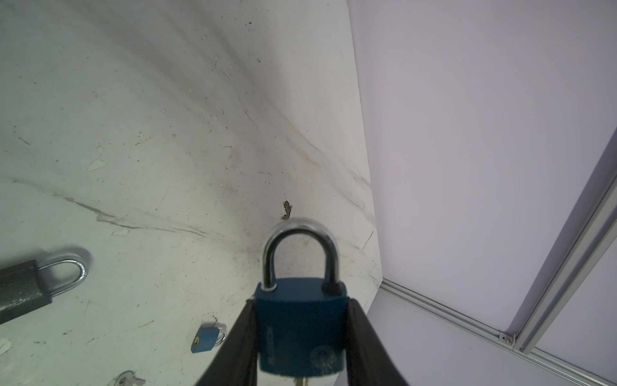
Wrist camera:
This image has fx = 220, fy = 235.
1. Give the depth of the spot at x=363, y=41 relative to the camera.
Close to 413 millimetres.
2. closer one? the spot at x=506, y=326 / the spot at x=505, y=27
Pretty sure it's the spot at x=505, y=27.
3. Say the depth of the spot at x=319, y=366.
I'd say 62 millimetres.
4. the depth at the spot at x=384, y=115?
472 millimetres or so.
5. Please compare the spot at x=288, y=347 and the spot at x=269, y=177 and say which is nearer to the camera.
Pretty sure it's the spot at x=288, y=347.
6. Distance from the spot at x=506, y=326 to the spot at x=269, y=177?
Approximately 792 millimetres.
7. Distance between the spot at x=363, y=41 and the spot at x=505, y=27 please
Just about 208 millimetres.
